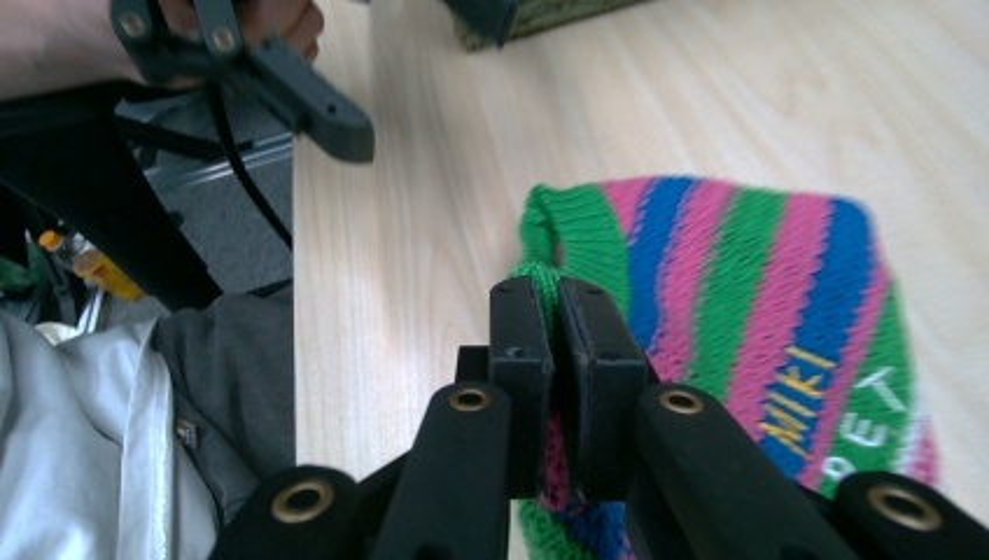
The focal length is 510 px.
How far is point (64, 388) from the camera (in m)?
0.290
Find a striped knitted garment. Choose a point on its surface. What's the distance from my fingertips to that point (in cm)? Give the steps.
Where the fingertips would meet: pixel (533, 309), depth ~ 11.2 cm
Striped knitted garment: pixel (740, 271), depth ~ 16.8 cm
Forward = object depth - fingertip depth = 16.8 - 11.2 = 5.6 cm
Right of the fingertips ~ 7.3 cm
Down from the fingertips ~ -0.9 cm
Distance = sqrt(forward**2 + right**2 + down**2) = sqrt(5.6**2 + 7.3**2 + (-0.9)**2) = 9.2 cm
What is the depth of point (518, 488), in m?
0.078
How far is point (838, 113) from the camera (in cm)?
22.1
